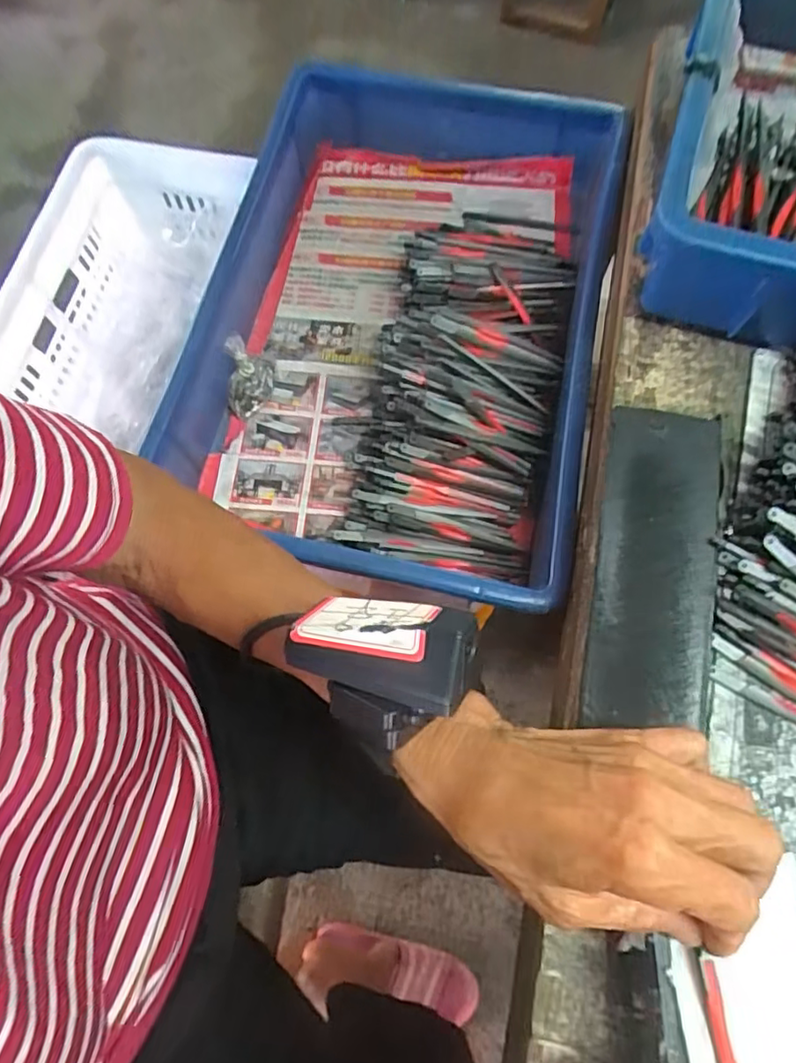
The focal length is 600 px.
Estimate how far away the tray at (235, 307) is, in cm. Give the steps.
Endpoints: (420, 79), (351, 575)
Physical size ~ 38.5 cm
Apparent size = sqrt((420 - 351)**2 + (575 - 79)**2) = 501 px
Depth = focal length * physical size / apparent size = 600 * 38.5 / 501 = 46.1 cm
